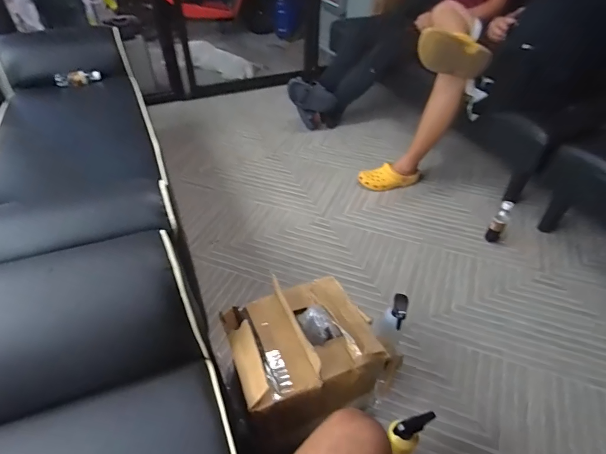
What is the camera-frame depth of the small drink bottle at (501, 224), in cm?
147.6
